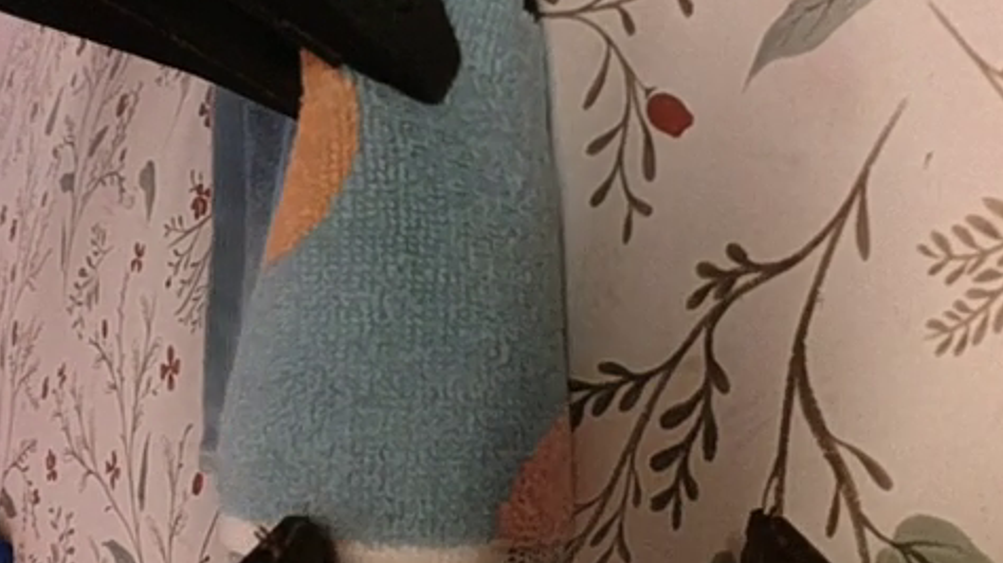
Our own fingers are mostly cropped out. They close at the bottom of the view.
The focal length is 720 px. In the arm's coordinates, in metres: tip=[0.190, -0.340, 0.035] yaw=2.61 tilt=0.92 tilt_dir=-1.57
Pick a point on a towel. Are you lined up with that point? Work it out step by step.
Towel: at (390, 386)
Going straight down, the gripper lands at: (631, 526)
Offset right in the image ≈ -0.013 m
Offset up in the image ≈ 0.025 m
Image right, in the arm's axes = (cos(yaw), sin(yaw)) = (cos(2.61), sin(2.61)) = (-0.862, 0.507)
Image up, in the arm's axes = (-sin(yaw), cos(yaw)) = (-0.507, -0.862)
Move = offset right × image right + offset up × image up = -0.013 × (-0.862, 0.507) + 0.025 × (-0.507, -0.862) = (-0.001, -0.028) m
Target = tip + move = (0.190, -0.340) + (-0.001, -0.028) = (0.189, -0.368) m
Distance to move = √((-0.001)² + (-0.028)²) = 0.028 m
Lined up (within 0.02 m)? 0.028 ≥ 0.02, so no
